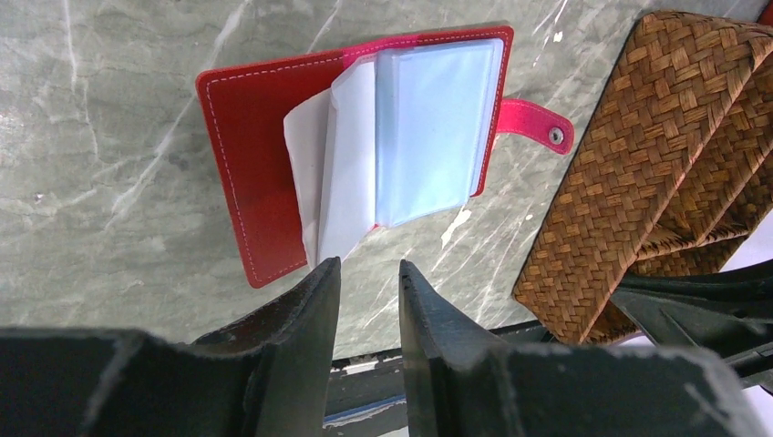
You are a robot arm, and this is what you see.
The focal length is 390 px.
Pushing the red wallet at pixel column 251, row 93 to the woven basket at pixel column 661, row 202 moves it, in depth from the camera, farther
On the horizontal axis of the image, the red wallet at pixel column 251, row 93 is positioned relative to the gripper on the left.
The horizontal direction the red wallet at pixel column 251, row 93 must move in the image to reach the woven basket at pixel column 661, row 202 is right.
